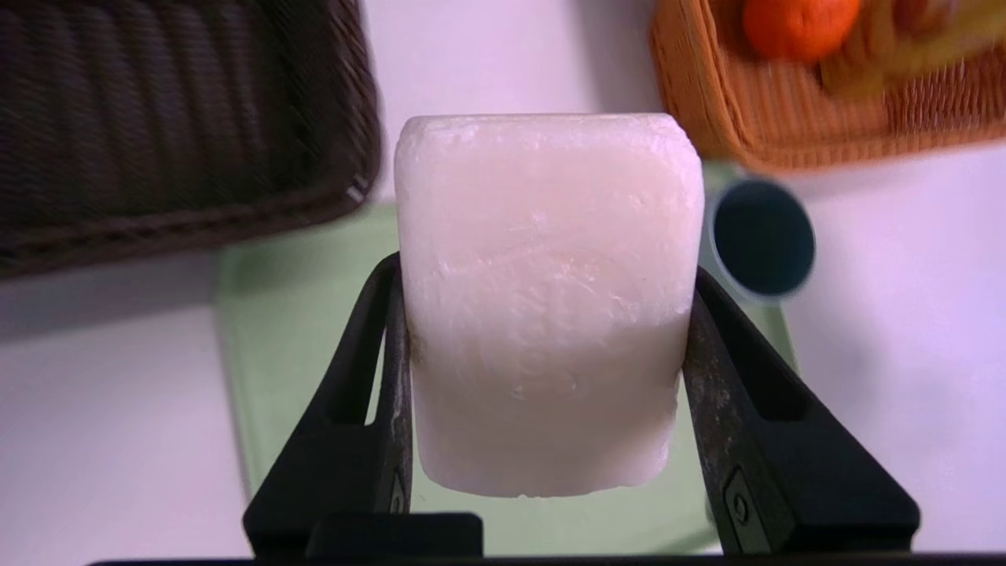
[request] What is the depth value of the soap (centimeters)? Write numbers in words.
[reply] Ten centimetres
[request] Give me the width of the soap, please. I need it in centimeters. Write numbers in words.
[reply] Six centimetres
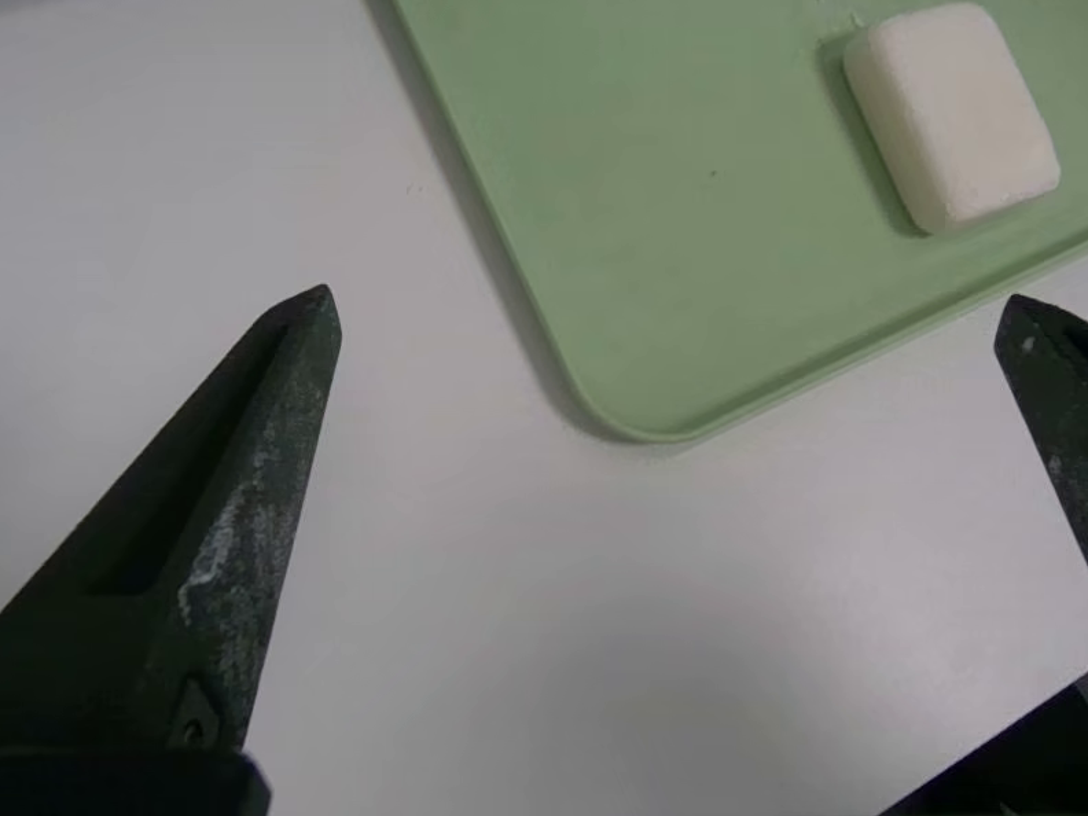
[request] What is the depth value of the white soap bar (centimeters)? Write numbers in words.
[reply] Thirty-three centimetres
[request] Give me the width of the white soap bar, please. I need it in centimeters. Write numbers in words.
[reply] Six centimetres
